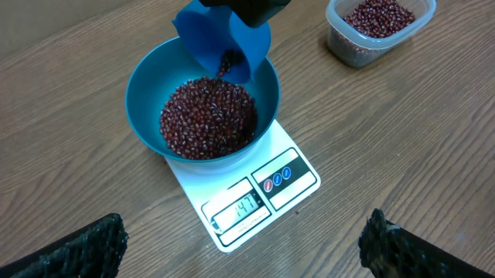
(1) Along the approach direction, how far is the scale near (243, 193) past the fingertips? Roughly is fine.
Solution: 18 centimeters
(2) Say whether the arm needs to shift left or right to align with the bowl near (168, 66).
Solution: left
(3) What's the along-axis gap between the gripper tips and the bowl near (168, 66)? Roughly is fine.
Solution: 25 centimeters
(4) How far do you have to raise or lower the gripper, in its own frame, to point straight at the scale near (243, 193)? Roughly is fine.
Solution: 12 centimeters down
